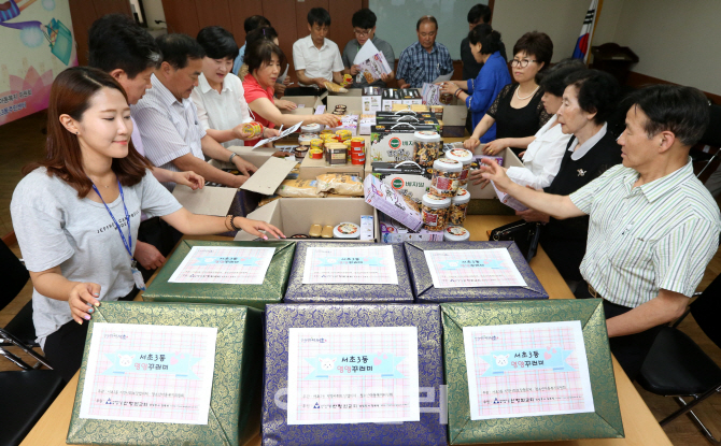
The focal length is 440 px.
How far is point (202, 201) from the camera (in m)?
1.527
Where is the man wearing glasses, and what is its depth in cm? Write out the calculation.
Pixel: (359, 40)
Edges: (363, 9), (368, 85)
Apparent size = √((368 − 363)² + (85 − 9)²) = 76 px
True size ≈ 59.5 cm
Depth = focal length × true size / apparent size = 440 × 59.5 / 76 = 344.5 cm
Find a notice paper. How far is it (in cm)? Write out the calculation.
Pixel: (150, 373)
Edges: (85, 378), (213, 369)
Apparent size = √((213 − 85)² + (378 − 369)²) = 128 px
True size ≈ 24.8 cm
Depth = focal length × true size / apparent size = 440 × 24.8 / 128 = 85.2 cm
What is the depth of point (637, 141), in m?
1.162
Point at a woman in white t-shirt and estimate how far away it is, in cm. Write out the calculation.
Pixel: (92, 213)
Edges: (68, 378), (107, 73)
Apparent size = √((107 − 68)² + (378 − 73)²) = 307 px
True size ≈ 81.3 cm
Depth = focal length × true size / apparent size = 440 × 81.3 / 307 = 116.5 cm
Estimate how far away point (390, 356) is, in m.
0.857
